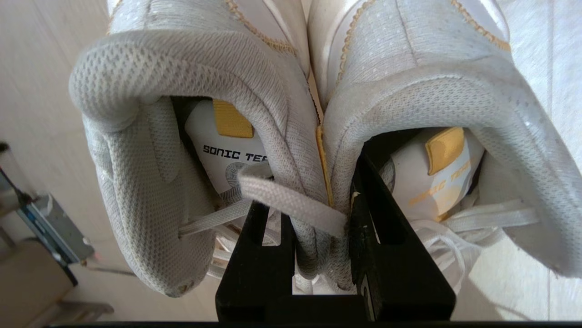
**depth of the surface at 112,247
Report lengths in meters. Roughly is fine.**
roughly 0.91 m

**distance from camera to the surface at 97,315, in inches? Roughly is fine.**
roughly 44 in

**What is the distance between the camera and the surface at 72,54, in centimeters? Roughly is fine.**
roughly 64 cm

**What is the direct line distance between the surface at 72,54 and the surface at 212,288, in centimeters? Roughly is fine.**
roughly 68 cm

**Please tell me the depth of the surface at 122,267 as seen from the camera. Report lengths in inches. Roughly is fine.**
roughly 37 in

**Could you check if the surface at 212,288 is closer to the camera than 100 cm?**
yes

